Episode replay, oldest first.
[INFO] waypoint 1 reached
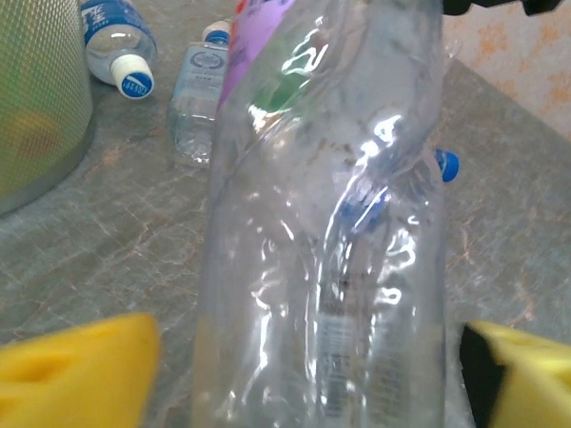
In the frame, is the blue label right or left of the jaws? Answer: left
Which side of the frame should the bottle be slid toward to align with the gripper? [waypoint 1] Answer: right
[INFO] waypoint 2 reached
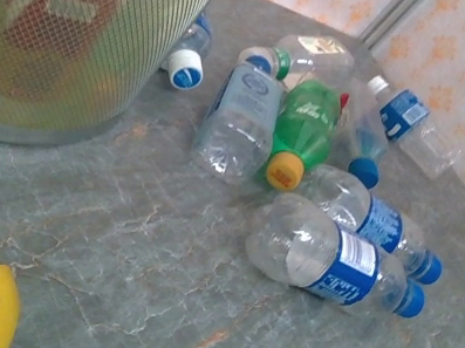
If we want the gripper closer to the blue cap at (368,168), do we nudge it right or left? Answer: right
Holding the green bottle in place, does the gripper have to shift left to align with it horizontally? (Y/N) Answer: N
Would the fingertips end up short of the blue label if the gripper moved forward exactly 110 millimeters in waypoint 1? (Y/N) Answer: Y
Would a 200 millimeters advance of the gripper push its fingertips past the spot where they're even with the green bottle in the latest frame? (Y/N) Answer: N
